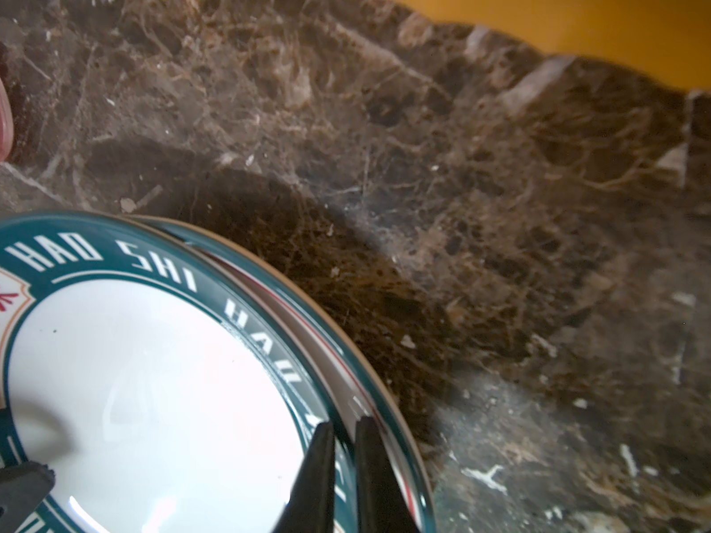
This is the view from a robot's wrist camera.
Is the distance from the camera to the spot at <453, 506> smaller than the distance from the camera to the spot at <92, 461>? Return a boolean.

true

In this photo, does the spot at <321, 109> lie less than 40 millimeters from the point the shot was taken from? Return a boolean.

false

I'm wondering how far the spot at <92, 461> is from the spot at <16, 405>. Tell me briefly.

Estimated: 42 millimeters.

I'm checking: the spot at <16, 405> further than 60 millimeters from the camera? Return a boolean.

true

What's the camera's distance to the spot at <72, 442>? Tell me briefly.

The camera is 142 millimeters from the spot at <72, 442>.

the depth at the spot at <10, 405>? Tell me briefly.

Estimated at 136 millimeters.

